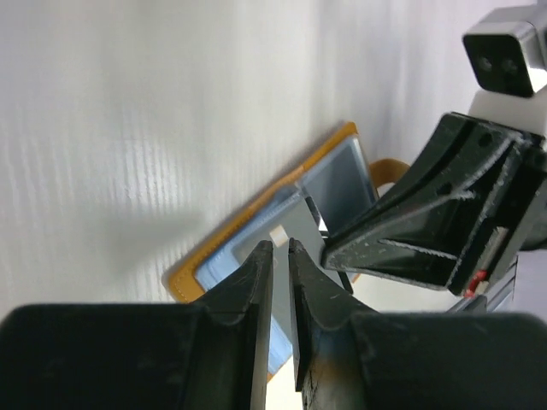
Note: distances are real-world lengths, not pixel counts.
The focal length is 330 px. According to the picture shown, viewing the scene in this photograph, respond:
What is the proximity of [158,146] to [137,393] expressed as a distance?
13.2cm

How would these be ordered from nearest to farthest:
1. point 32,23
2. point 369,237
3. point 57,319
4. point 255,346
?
point 57,319, point 255,346, point 32,23, point 369,237

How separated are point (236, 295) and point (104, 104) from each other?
0.10m

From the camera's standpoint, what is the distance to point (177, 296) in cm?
16.1

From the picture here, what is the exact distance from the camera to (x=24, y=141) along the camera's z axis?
115mm

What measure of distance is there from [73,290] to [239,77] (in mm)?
124

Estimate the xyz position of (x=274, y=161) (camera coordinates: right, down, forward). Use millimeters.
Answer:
(-2, -25, 195)

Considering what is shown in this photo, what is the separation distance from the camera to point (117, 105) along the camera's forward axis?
0.13m

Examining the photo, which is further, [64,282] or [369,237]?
[369,237]

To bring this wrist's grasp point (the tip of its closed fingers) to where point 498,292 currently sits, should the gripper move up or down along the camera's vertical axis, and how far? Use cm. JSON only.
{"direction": "down", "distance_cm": 13.9}

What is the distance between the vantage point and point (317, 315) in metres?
0.07

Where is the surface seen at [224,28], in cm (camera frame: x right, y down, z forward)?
(-2.6, -8.7, 16.3)

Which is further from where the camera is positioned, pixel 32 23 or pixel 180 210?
pixel 180 210

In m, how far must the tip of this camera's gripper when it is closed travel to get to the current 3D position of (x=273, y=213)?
0.04

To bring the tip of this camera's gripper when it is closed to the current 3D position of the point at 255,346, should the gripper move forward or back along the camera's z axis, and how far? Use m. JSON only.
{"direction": "back", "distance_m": 0.076}

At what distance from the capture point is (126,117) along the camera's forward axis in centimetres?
13.7

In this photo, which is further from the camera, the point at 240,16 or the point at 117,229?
the point at 240,16

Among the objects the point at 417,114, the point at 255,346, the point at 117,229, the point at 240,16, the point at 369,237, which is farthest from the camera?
the point at 417,114

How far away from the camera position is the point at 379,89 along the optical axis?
260 mm

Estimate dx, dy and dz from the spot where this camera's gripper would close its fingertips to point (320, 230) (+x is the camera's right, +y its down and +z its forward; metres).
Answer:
(0.026, -0.004, 0.058)

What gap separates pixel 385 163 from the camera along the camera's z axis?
263mm

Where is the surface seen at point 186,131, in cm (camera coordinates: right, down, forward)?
(-4.3, -3.5, 15.6)

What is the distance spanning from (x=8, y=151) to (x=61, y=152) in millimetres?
16

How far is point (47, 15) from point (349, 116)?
180 millimetres

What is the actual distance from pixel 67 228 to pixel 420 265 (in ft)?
0.63

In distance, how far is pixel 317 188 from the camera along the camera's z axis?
209 millimetres

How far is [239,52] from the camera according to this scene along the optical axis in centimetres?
17.0
